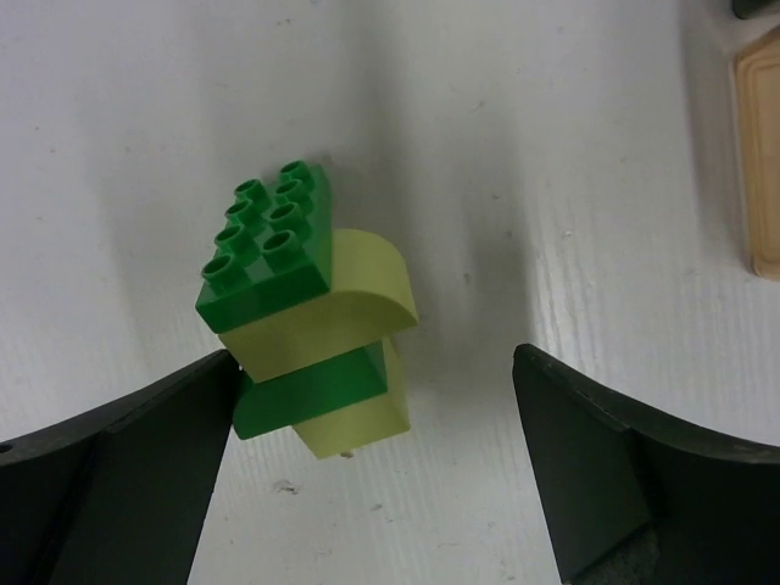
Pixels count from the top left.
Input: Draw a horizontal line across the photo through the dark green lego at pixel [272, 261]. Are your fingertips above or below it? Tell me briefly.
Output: The fingertips appear below the dark green lego at pixel [272, 261] in the photo.
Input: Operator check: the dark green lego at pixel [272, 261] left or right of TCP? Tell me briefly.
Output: I'm going with left.
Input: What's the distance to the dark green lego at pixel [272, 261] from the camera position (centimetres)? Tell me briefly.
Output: Maybe 11.5 centimeters.
